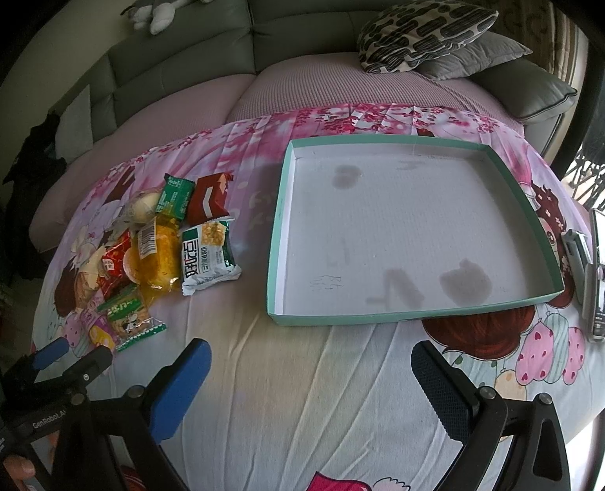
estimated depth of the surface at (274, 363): 18 centimetres
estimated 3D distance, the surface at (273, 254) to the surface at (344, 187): 13 centimetres
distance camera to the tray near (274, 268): 20 centimetres
